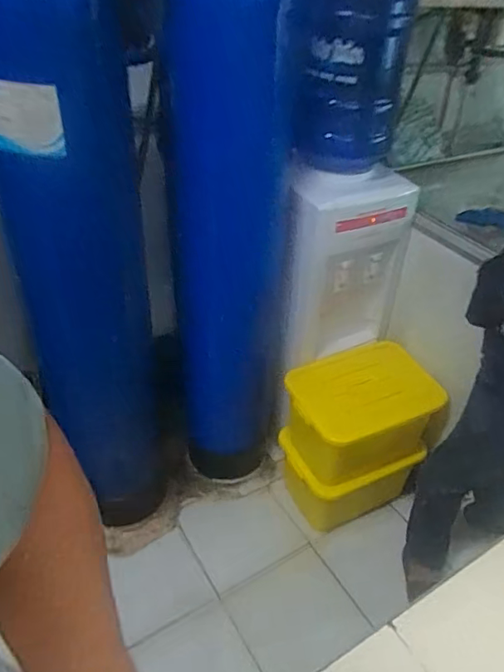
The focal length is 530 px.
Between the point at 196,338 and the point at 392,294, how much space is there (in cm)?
63.5

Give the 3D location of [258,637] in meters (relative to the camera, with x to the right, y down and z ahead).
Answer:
(0.019, 0.836, 1.440)

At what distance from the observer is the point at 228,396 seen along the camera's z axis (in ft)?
5.713

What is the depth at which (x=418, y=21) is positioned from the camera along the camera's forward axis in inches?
63.82

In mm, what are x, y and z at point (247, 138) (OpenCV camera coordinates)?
(-8, -507, 1375)

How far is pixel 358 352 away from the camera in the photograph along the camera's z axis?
5.214 feet

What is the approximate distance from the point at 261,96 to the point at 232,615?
139.6 centimetres

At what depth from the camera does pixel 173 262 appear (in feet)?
5.379

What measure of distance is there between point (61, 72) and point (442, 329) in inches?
45.30

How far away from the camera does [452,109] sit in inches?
80.49

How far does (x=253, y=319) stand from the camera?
1618 millimetres

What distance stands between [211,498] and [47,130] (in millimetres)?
1227

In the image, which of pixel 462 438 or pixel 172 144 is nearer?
pixel 462 438

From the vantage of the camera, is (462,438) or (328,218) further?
(328,218)

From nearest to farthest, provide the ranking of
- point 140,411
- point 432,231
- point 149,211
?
point 432,231 < point 149,211 < point 140,411

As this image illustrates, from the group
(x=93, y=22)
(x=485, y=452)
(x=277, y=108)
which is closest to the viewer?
(x=93, y=22)

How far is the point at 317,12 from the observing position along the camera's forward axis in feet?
3.484

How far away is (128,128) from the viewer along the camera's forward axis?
1.421 m

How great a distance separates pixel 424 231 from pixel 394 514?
0.961 meters

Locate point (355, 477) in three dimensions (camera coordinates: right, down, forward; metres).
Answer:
(0.307, 0.417, 1.524)

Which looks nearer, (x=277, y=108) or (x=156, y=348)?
(x=277, y=108)

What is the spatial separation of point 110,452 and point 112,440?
0.123ft

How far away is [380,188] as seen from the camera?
4.372 ft
